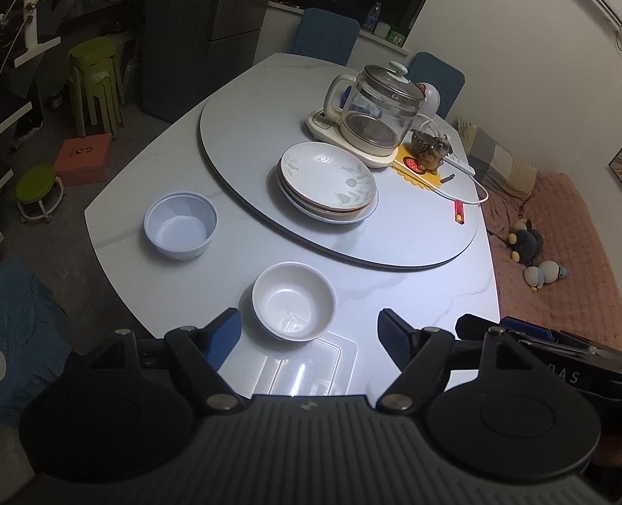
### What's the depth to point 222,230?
49.3 cm

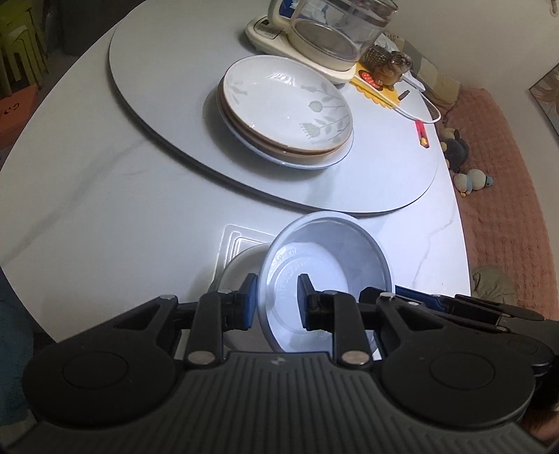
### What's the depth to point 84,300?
21.1 cm

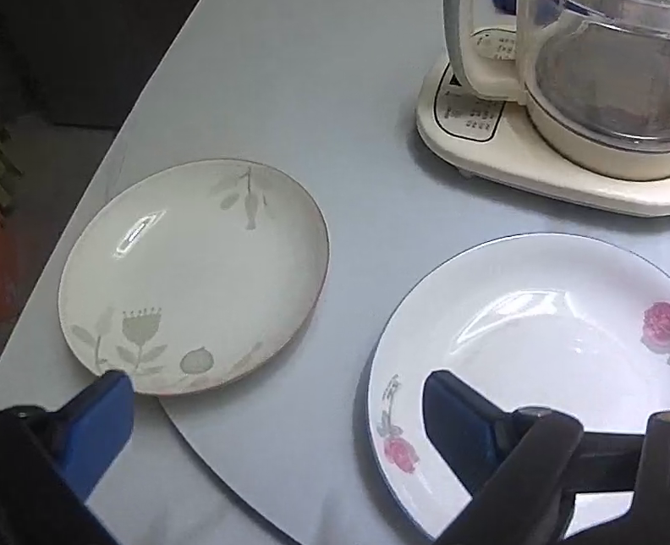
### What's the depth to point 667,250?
39.0 cm

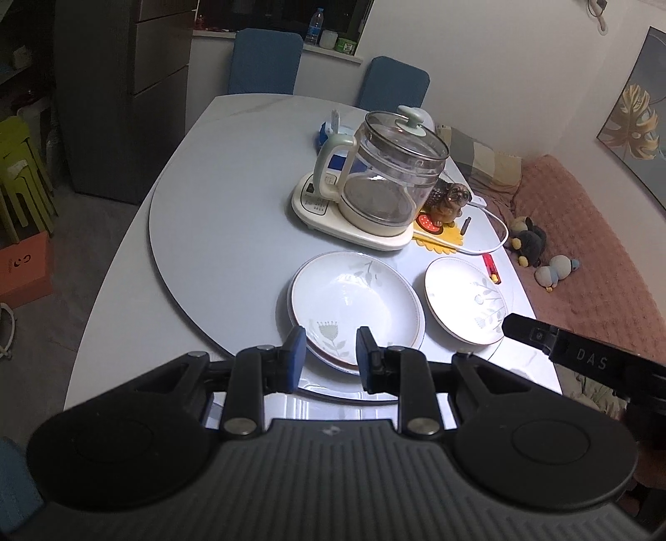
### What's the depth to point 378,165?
45.7 cm

